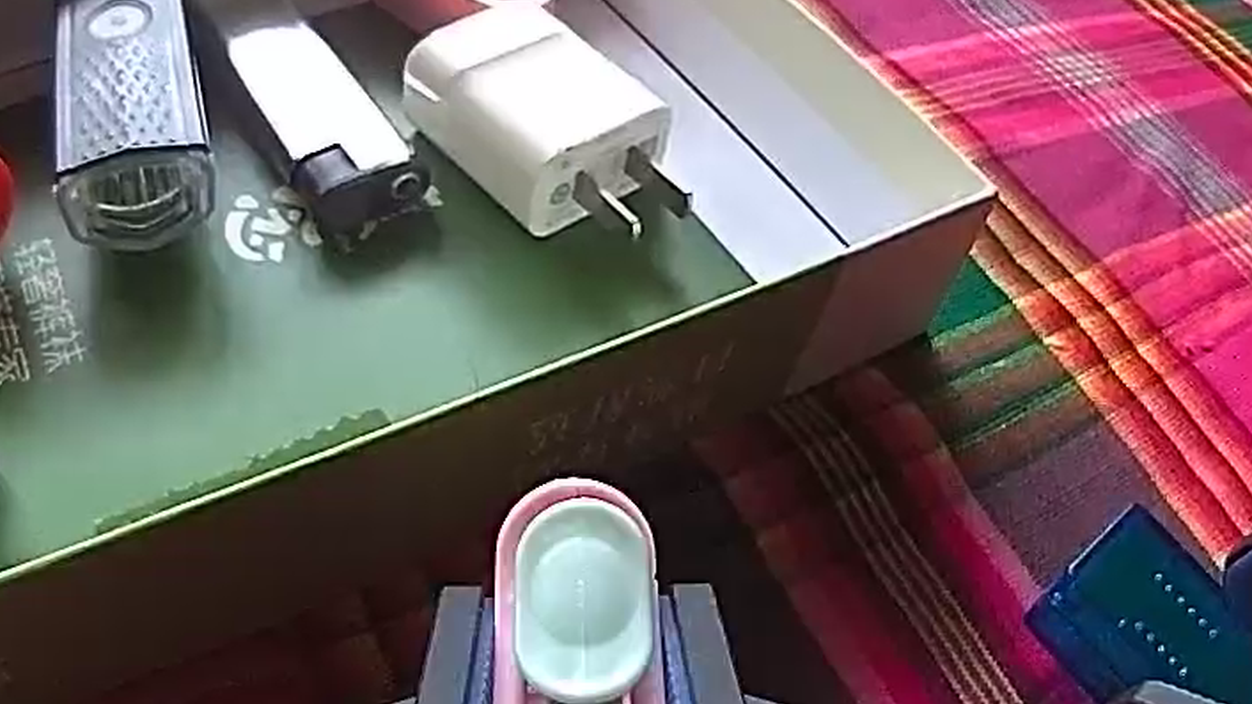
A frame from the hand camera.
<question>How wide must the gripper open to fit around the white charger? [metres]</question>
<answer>0.048</answer>
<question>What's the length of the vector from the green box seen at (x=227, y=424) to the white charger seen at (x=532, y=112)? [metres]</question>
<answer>0.075</answer>
